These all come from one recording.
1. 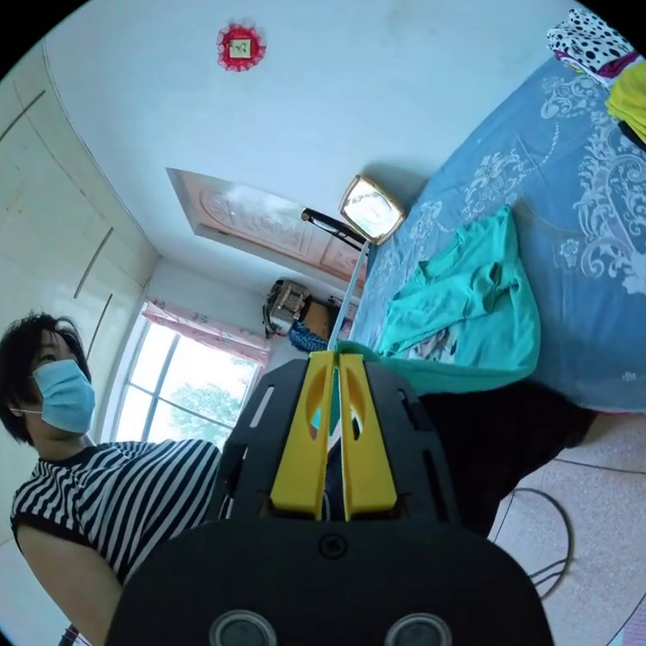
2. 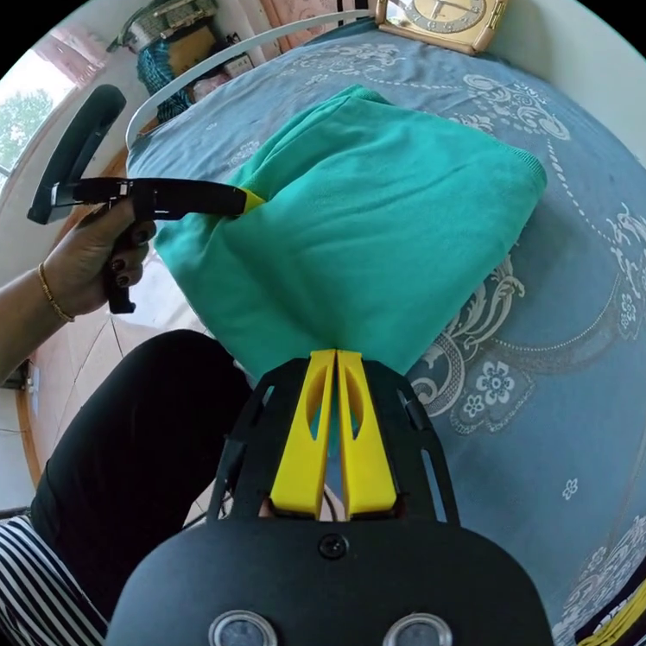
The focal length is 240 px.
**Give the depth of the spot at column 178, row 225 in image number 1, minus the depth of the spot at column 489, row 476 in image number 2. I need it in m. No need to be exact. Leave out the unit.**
2.3

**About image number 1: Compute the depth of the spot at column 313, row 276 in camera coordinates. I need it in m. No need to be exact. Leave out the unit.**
2.8

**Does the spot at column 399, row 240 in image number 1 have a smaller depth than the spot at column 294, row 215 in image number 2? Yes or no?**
no

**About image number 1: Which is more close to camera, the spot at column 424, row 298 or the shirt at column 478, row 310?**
shirt at column 478, row 310

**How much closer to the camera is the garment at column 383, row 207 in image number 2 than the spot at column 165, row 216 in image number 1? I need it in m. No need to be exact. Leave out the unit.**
2.2

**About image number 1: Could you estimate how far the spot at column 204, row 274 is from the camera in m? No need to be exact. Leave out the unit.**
3.5

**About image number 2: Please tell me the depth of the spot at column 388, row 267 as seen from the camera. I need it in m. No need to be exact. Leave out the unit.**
0.2

